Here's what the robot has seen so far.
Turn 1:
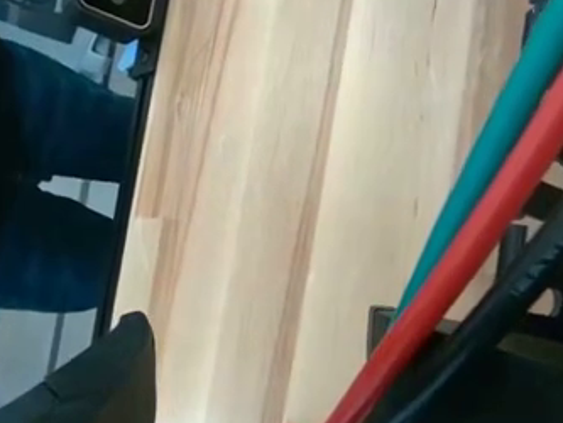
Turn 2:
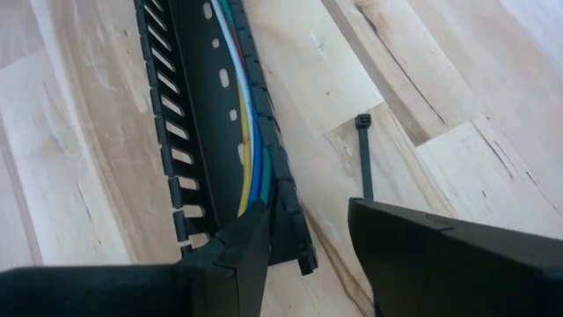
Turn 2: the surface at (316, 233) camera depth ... 15.3 centimeters
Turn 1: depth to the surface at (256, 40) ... 25.3 centimeters
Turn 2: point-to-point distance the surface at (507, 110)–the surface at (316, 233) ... 12.4 centimeters
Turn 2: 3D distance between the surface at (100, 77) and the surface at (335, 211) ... 17.5 centimeters
